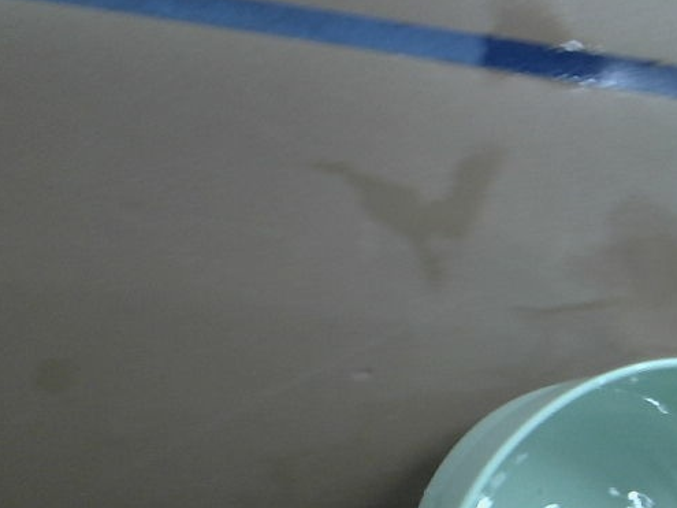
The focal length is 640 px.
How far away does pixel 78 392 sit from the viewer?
17.0cm

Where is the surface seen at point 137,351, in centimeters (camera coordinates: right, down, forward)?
(-5.3, 2.6, 17.2)

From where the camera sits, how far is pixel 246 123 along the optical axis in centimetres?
17.8

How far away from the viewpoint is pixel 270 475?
6.75 inches

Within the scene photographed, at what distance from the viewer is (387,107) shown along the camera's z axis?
0.18 m

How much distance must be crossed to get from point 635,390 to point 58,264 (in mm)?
161

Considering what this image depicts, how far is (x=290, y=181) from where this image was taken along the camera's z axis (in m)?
0.18

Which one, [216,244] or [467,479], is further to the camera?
[216,244]

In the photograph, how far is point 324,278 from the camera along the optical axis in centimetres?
17.7

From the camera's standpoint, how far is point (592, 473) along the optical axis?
0.18 metres

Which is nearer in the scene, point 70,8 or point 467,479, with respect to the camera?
point 467,479

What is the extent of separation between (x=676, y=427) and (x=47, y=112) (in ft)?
0.64

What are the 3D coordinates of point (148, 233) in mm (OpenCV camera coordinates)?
(-51, -6, 174)

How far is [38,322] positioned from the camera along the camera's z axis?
17.0 cm

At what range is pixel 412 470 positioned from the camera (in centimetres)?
17.4

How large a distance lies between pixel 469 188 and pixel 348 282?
0.146 feet

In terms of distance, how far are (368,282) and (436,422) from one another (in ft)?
0.14

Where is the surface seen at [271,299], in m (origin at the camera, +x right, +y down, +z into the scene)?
(-0.018, 0.012, 0.175)

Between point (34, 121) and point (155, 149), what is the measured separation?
3.2 cm

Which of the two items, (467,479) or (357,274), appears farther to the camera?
(357,274)

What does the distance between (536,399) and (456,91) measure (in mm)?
89
